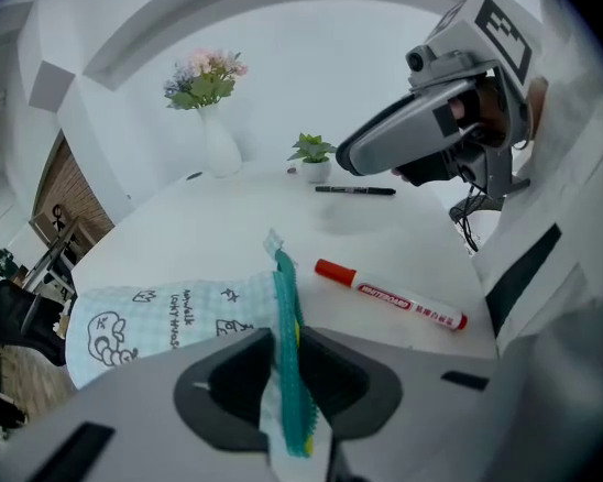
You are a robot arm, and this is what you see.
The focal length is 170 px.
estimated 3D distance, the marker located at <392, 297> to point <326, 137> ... 628mm
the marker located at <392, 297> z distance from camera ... 135mm
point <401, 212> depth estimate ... 237mm
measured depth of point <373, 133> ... 90mm
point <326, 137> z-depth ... 579mm
